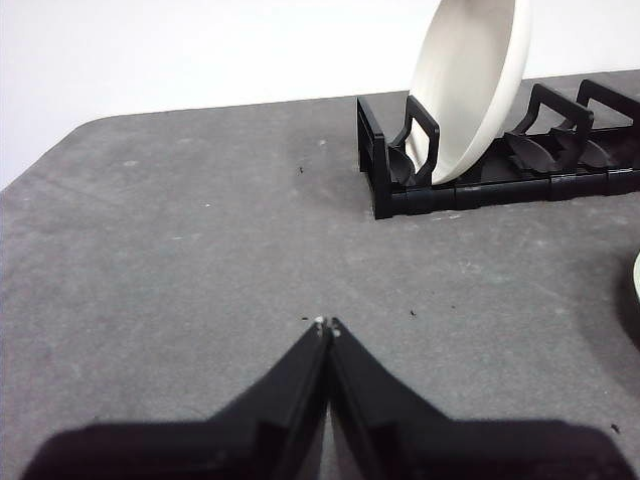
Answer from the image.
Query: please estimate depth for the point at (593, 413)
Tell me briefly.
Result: About 0.234 metres.
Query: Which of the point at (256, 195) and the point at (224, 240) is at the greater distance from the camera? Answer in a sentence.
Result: The point at (256, 195) lies farther out.
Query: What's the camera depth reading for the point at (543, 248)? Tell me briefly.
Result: Approximately 0.355 metres.
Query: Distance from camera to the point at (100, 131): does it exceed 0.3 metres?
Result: Yes.
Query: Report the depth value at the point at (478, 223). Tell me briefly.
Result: 0.391 metres, roughly.
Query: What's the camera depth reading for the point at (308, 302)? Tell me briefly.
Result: Roughly 0.322 metres.
